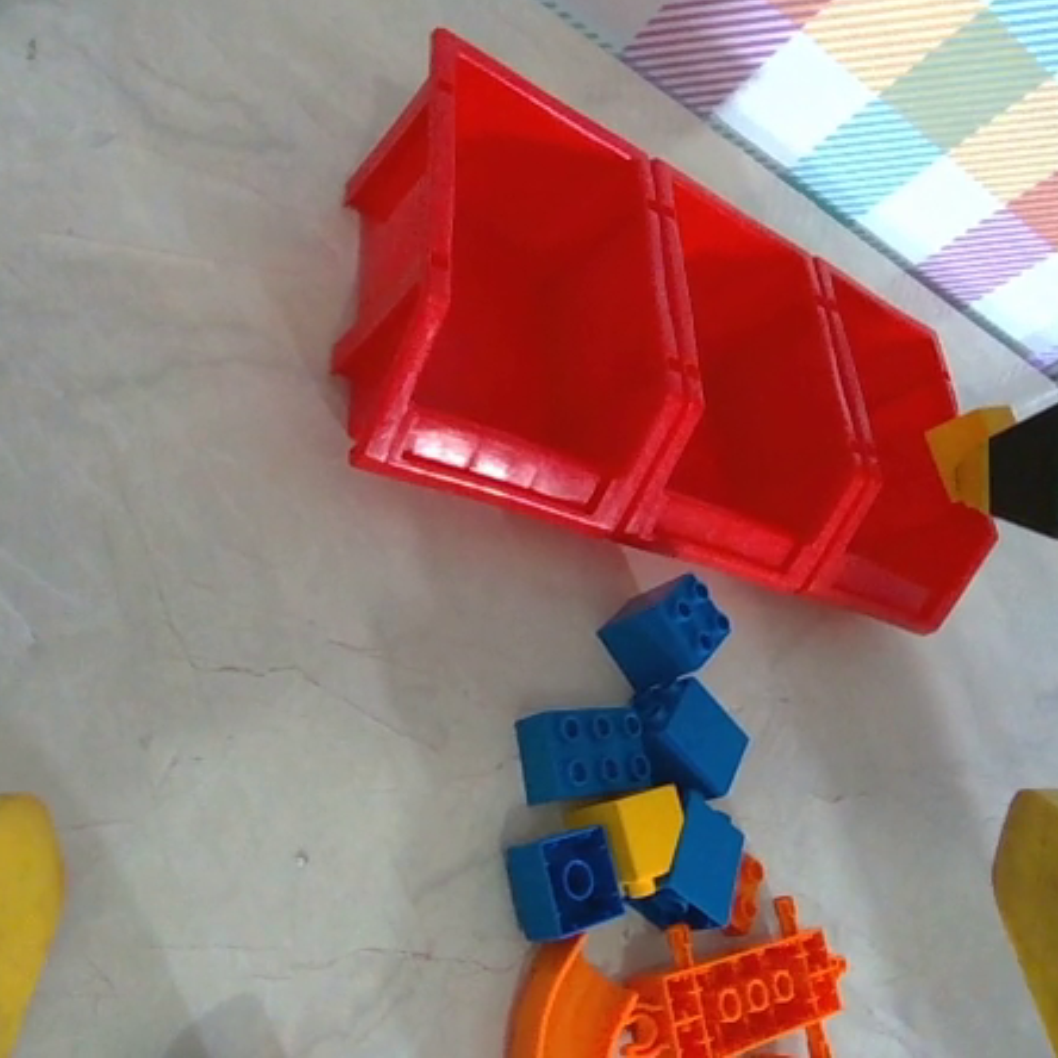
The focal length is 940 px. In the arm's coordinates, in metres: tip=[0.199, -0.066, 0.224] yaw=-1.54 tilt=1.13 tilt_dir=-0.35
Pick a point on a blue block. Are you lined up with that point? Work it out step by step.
Blue block: pixel (565, 892)
Going straight down, the gripper lands at: (17, 969)
Offset right in the picture ≈ 0.162 m
Offset up in the picture ≈ 0.028 m
Picture right, in the arm's axes = (cos(yaw), sin(yaw)) = (cos(-1.54), sin(-1.54)) = (0.031, -1.000)
Picture up, in the arm's axes = (-sin(yaw), cos(yaw)) = (1.000, 0.031)
Move = offset right × picture right + offset up × picture up = 0.162 × (0.031, -1.000) + 0.028 × (1.000, 0.031) = (0.033, -0.161) m
New position = tip + move = (0.199, -0.066) + (0.033, -0.161) = (0.232, -0.227) m
Length of the move = √(0.033² + (-0.161)²) = 0.164 m
Lined up (within 0.02 m)? 0.164 ≥ 0.02, so no
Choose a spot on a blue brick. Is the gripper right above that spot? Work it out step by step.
Blue brick: pixel (582, 754)
Going straight down, the gripper lands at: (17, 969)
Offset right in the picture ≈ 0.173 m
Offset up in the picture ≈ 0.078 m
Picture right, in the arm's axes = (cos(yaw), sin(yaw)) = (cos(-1.54), sin(-1.54)) = (0.031, -1.000)
Picture up, in the arm's axes = (-sin(yaw), cos(yaw)) = (1.000, 0.031)
Move = offset right × picture right + offset up × picture up = 0.173 × (0.031, -1.000) + 0.078 × (1.000, 0.031) = (0.083, -0.171) m
New position = tip + move = (0.199, -0.066) + (0.083, -0.171) = (0.282, -0.237) m
Length of the move = √(0.083² + (-0.171)²) = 0.190 m
Lined up (within 0.02 m)? 0.190 ≥ 0.02, so no
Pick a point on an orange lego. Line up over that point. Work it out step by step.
Orange lego: pixel (718, 1009)
Going straight down, the gripper lands at: (17, 969)
Offset right in the picture ≈ 0.231 m
Offset up in the picture ≈ -0.007 m
Picture right, in the arm's axes = (cos(yaw), sin(yaw)) = (cos(-1.54), sin(-1.54)) = (0.031, -1.000)
Picture up, in the arm's axes = (-sin(yaw), cos(yaw)) = (1.000, 0.031)
Move = offset right × picture right + offset up × picture up = 0.231 × (0.031, -1.000) + (-0.007) × (1.000, 0.031) = (0.000, -0.231) m
New position = tip + move = (0.199, -0.066) + (0.000, -0.231) = (0.199, -0.297) m
Length of the move = √(0.000² + (-0.231)²) = 0.231 m
Lined up before moving (within 0.02 m)? 0.231 ≥ 0.02, so no
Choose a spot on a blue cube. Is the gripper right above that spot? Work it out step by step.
Blue cube: pixel (692, 897)
Going straight down, the gripper lands at: (17, 969)
Offset right in the picture ≈ 0.216 m
Offset up in the picture ≈ 0.029 m
Picture right, in the arm's axes = (cos(yaw), sin(yaw)) = (cos(-1.54), sin(-1.54)) = (0.031, -1.000)
Picture up, in the arm's axes = (-sin(yaw), cos(yaw)) = (1.000, 0.031)
Move = offset right × picture right + offset up × picture up = 0.216 × (0.031, -1.000) + 0.029 × (1.000, 0.031) = (0.036, -0.215) m
New position = tip + move = (0.199, -0.066) + (0.036, -0.215) = (0.235, -0.281) m
Length of the move = √(0.036² + (-0.215)²) = 0.218 m
Lined up (within 0.02 m)? 0.218 ≥ 0.02, so no
